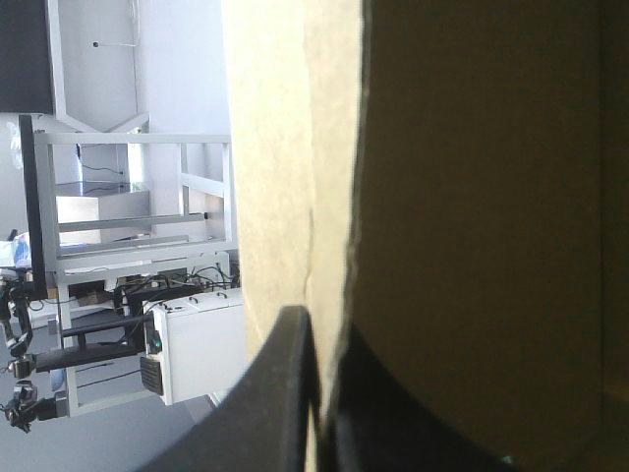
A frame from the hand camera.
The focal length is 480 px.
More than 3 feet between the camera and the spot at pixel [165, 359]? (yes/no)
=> Yes
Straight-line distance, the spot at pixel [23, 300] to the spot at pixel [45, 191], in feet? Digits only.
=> 1.6
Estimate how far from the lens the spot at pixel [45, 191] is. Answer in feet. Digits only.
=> 6.7
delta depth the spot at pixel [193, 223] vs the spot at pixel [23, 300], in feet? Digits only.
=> 3.1
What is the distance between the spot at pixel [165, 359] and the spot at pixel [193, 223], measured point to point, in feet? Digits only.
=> 3.3
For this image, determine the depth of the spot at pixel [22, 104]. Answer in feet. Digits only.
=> 9.7
